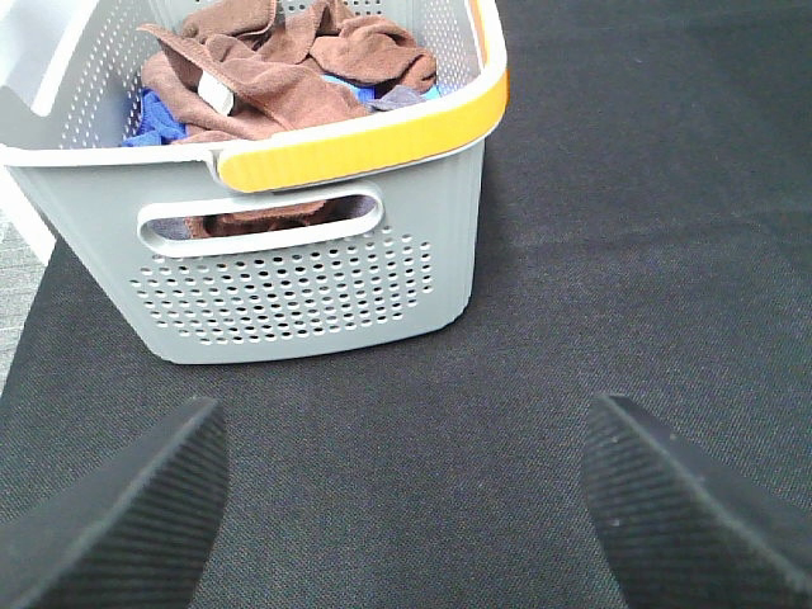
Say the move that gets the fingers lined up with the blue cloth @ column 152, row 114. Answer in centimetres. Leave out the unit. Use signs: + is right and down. -18.9, -1.6
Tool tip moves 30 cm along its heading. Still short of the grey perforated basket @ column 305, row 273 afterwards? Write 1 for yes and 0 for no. 0
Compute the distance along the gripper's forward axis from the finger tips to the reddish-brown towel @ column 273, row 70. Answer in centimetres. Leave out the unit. 35.9
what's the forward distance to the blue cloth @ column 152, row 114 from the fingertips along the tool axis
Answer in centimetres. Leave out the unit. 40.4
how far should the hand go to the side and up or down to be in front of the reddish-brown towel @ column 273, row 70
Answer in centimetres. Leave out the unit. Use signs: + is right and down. -8.5, -5.1
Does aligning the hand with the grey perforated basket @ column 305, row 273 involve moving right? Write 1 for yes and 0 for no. 0
